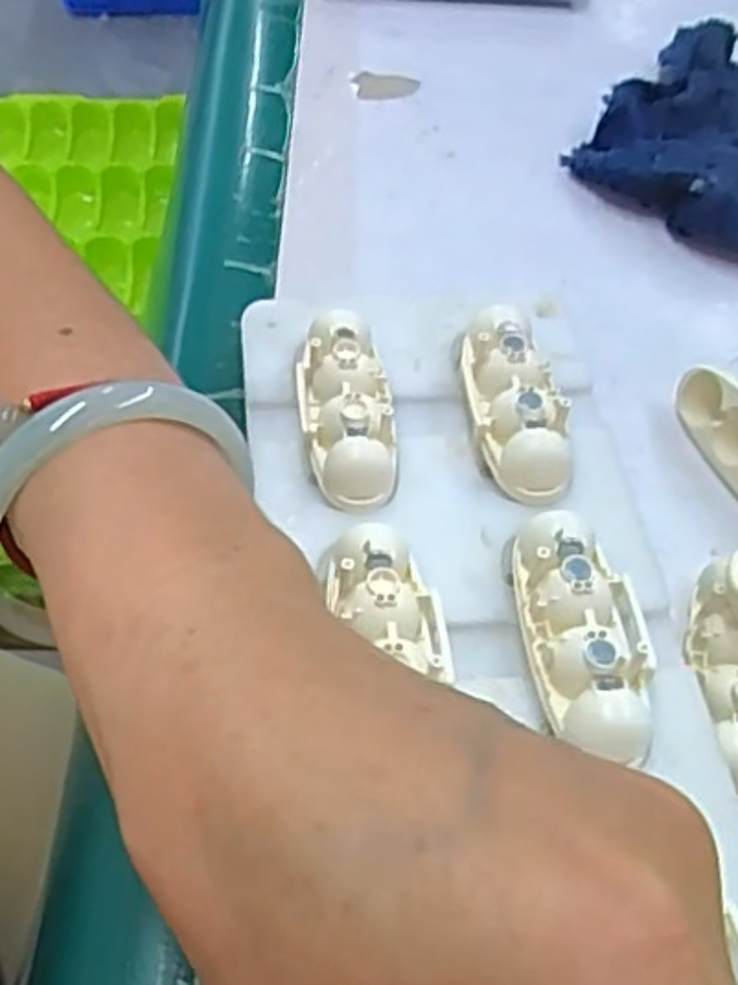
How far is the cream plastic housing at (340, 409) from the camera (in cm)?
27.7
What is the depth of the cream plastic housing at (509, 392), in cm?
27.9
